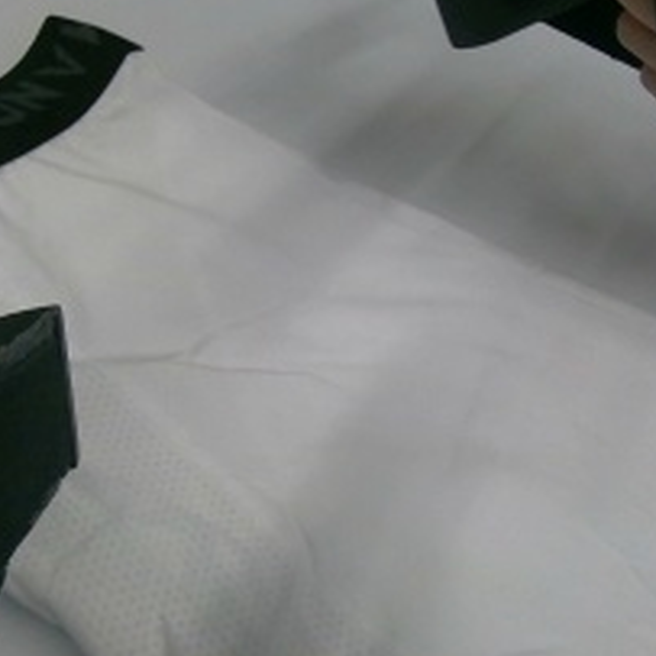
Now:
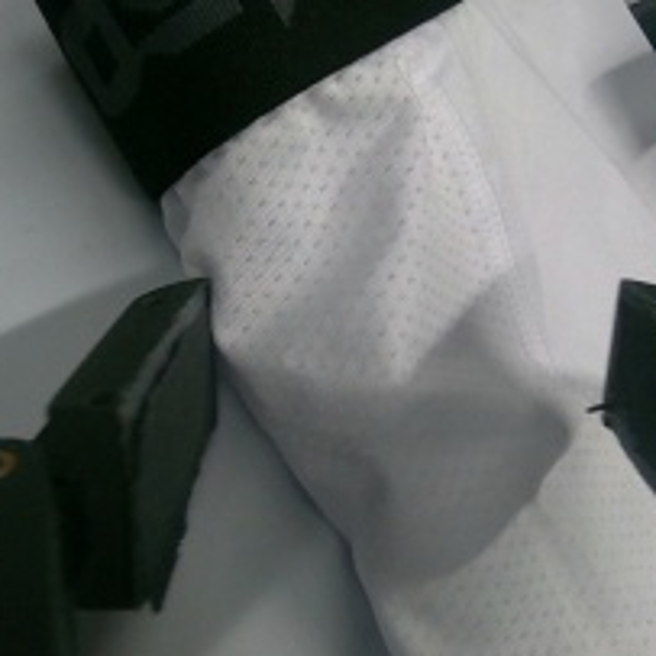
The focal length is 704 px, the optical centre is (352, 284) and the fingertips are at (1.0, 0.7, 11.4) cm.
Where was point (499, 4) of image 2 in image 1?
[72, 146]
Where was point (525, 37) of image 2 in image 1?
[100, 157]
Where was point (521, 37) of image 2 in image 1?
[96, 158]
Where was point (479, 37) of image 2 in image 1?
[29, 176]
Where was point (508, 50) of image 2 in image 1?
[63, 174]
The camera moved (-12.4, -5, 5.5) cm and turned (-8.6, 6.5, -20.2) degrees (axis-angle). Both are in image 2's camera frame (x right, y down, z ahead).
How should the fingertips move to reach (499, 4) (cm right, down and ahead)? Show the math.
Same point in image 1: (72, 146)
Lens distortion: small
Without the rotation = (72, 146) rotated by (8.6, -6.5, 20.2) degrees = (51, -91)
Shift in x = 51 - 499 = -448 px
Pixels from centre = 51 - 352 = -301 px
Depth = (focal length * move right - pixels from centre * move ahead) / shift = (704 * (-12.4) - (-301) * 5.5) / (-448) = (-8729.6 - (-1655.5)) / (-448) = -7074.1 / (-448) = 15.8 cm
Right of the camera = (x - centre x) * depth / focal length = (499 - 352) * 15.8 / 704 = 3.3 cm
Down from the camera = (y - centre y) * depth / focal length = (4 - 284) * 15.8 / 704 = -6.3 cm
From the fingertips = (right, down, depth) - fingertips = (3.3, -6.3, 15.8) - (1.0, 0.7, 11.4) = (2.3, -7.0, 4.4) cm
Would closing now pinch that exact spot? no
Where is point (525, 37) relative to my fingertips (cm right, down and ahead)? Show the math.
Same point in image 1: (100, 157)
Lens distortion: small
Without the rotation = (100, 157) rotated by (8.6, -6.5, 20.2) degrees = (78, -66)
Shift in x = 78 - 525 = -447 px
Pixels from centre = 78 - 352 = -274 px
Depth = (focal length * move right - pixels from centre * move ahead) / shift = (704 * (-12.4) - (-274) * 5.5) / (-447) = (-8729.6 - (-1507)) / (-447) = -7222.6 / (-447) = 16.2 cm
Right of the camera = (x - centre x) * depth / focal length = (525 - 352) * 16.2 / 704 = 4.0 cm
Down from the camera = (y - centre y) * depth / focal length = (37 - 284) * 16.2 / 704 = -5.7 cm
From the fingertips = (right, down, depth) - fingertips = (4.0, -5.7, 16.2) - (1.0, 0.7, 11.4) = (3.0, -6.4, 4.8) cm
Would closing now pinch that exact spot? no
